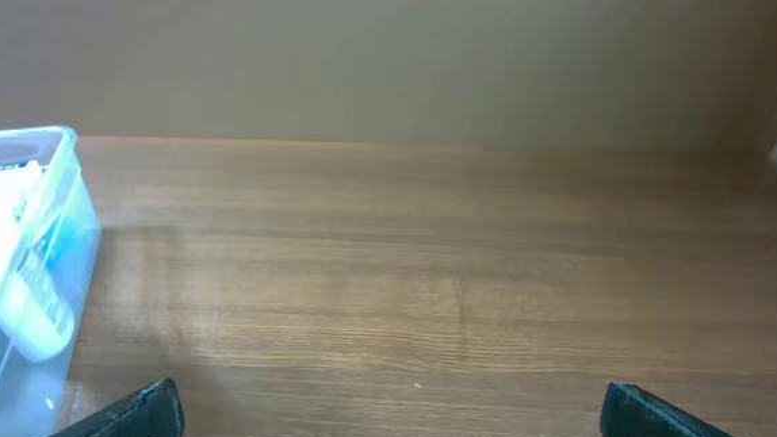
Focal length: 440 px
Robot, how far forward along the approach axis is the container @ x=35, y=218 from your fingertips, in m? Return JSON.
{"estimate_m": 0.175}
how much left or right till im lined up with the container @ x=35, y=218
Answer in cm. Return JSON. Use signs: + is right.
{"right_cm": -22.7}
